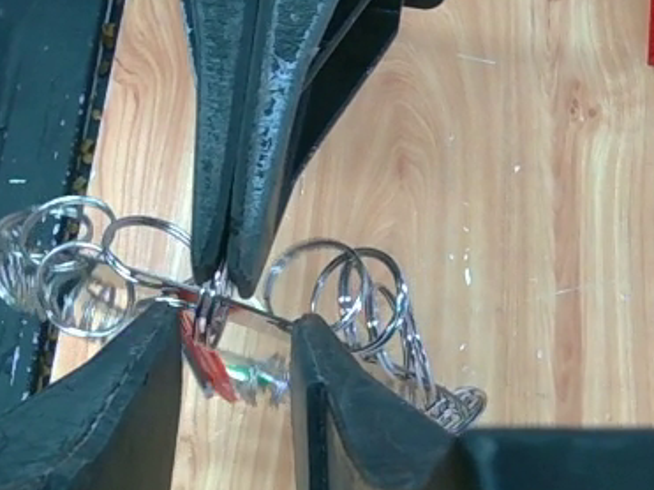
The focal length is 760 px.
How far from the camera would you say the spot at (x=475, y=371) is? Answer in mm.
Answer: 400 mm
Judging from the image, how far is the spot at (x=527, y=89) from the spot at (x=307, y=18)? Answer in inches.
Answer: 13.8 in
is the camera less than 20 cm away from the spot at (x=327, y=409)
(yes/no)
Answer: yes
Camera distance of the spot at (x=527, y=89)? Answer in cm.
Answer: 45.0 cm
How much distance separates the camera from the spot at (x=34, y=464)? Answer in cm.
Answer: 7.4 cm
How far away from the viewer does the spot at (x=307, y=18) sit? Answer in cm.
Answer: 12.5 cm
